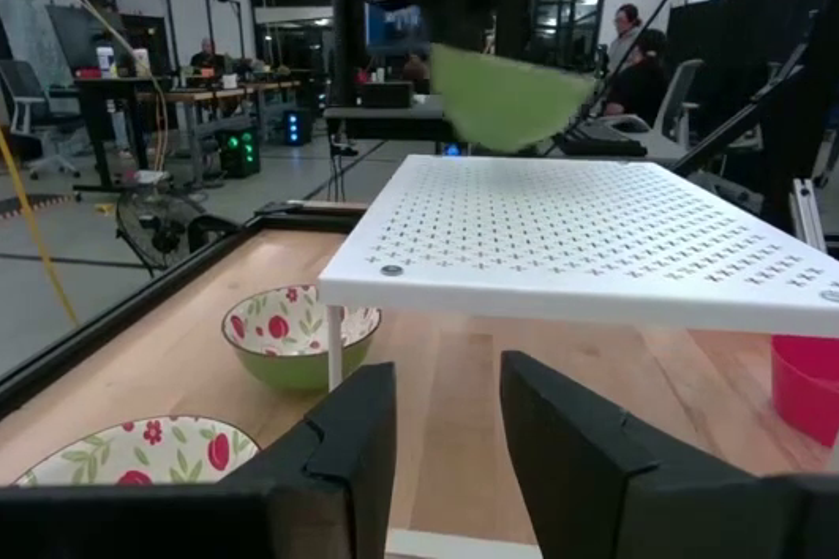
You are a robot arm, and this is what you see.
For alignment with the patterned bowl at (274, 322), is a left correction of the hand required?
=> Yes.
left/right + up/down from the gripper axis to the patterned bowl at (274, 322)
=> Left by 4.5 in, then down by 5.0 in.
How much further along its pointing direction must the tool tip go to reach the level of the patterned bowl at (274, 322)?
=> 11.8 in.
